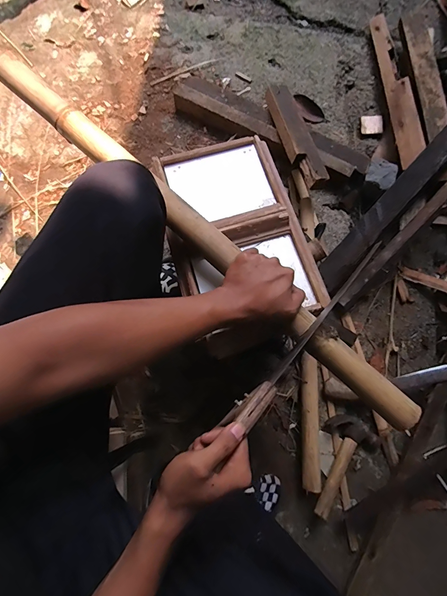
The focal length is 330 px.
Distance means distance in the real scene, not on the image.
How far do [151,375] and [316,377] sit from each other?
0.38 m

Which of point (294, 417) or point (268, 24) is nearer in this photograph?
point (294, 417)

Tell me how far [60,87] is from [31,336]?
1.02 metres

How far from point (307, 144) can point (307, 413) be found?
0.64 metres

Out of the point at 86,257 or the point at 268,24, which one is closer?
the point at 86,257

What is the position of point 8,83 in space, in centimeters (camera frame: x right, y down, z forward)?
(-36.1, -35.9, 54.0)

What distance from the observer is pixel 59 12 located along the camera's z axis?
3.381ft

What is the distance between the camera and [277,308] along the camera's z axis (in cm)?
45.2

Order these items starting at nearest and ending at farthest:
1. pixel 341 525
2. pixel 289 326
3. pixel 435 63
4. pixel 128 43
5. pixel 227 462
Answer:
1. pixel 227 462
2. pixel 289 326
3. pixel 341 525
4. pixel 435 63
5. pixel 128 43

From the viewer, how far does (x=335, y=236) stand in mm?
880

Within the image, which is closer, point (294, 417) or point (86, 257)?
point (86, 257)

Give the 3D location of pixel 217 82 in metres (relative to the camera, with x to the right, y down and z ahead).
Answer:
(-0.018, -0.642, 0.974)

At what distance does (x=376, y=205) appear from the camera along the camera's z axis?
0.77m

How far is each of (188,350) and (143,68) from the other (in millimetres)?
862

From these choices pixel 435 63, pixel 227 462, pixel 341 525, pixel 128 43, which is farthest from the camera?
pixel 128 43

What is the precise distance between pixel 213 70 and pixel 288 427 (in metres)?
1.02

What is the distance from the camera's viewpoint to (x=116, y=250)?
0.38 metres

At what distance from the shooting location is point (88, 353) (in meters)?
0.31

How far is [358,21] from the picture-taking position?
1052 millimetres

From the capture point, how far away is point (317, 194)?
35.65 inches

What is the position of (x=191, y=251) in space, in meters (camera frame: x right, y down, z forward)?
(-0.054, -0.077, 0.549)

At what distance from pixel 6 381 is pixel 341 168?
85.6 centimetres

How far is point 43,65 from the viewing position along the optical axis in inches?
38.64
